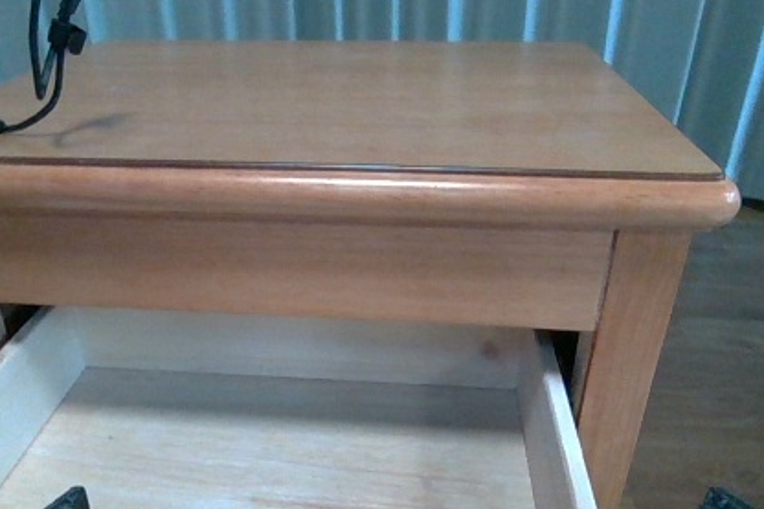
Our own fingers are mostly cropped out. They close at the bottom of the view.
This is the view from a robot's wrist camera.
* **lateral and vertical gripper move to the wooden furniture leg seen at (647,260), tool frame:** right: 16.2 centimetres / down: 8.4 centimetres
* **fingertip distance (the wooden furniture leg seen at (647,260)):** 33.0 centimetres
